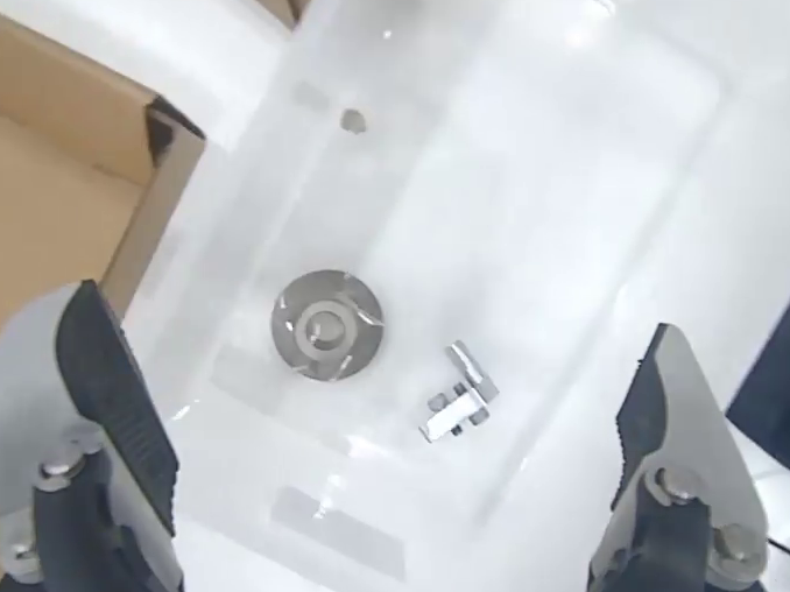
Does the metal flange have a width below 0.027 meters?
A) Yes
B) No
B
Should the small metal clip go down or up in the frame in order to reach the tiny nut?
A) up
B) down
A
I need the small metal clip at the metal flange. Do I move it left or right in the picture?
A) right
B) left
B
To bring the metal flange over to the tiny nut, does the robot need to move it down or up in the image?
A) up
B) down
A
